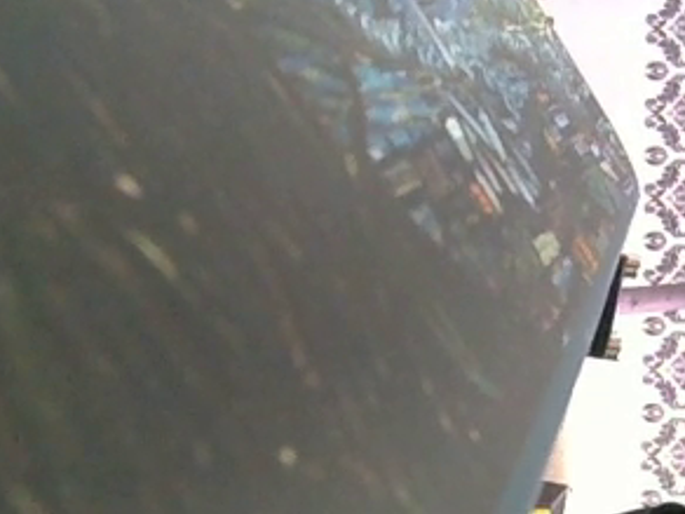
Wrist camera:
Looking at this photo, what's the depth of the spot at pixel (618, 381)? A rough figure will do. Answer in a sentence. -> In camera coordinates, the spot at pixel (618, 381) has a depth of 65 cm.
What's the z-distance of the spot at pixel (667, 73) from the camera? A rough figure will do. Answer in a sentence. -> Looking through the camera, the spot at pixel (667, 73) is about 68 cm away.
Tell me the distance from the camera to the spot at pixel (679, 92). A rough figure will do. Answer in a sentence. -> The spot at pixel (679, 92) is at a depth of 67 cm.
Depth estimate for the spot at pixel (655, 26), please. A rough figure will do. Answer in a sentence. -> Seen from the camera, the spot at pixel (655, 26) lies at a depth of 68 cm.
Work out how far the spot at pixel (613, 83) is from the camera's viewpoint. A rough figure will do. Answer in a sentence. -> In camera coordinates, the spot at pixel (613, 83) has a depth of 68 cm.
Camera-to-spot at pixel (594, 456) range? A rough figure will do. Answer in a sentence. -> The depth of the spot at pixel (594, 456) is 64 cm.
